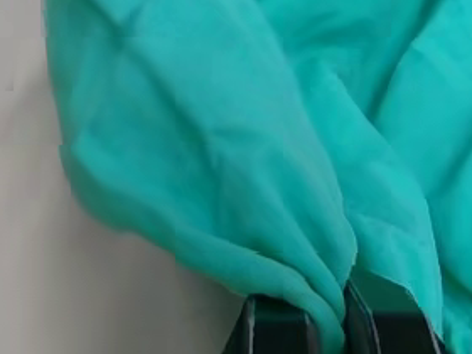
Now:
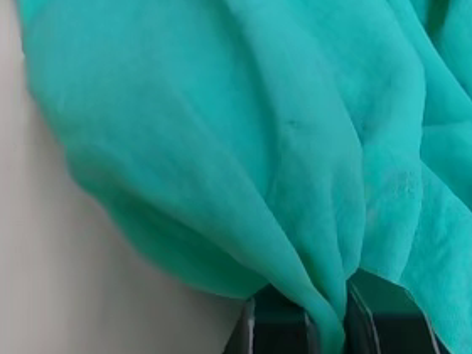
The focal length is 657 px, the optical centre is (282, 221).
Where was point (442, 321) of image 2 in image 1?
hidden
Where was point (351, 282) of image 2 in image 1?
on the gripper
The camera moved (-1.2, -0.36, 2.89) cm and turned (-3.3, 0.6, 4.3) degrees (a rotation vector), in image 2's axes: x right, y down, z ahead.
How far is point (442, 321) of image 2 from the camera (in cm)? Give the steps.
Same point in image 1: hidden, so can't triangulate
Estimated depth ≈ 10.4 cm
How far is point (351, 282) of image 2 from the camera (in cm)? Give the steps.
Same point in image 1: it moves with the camera, so can't triangulate
Estimated depth ≈ 8.3 cm
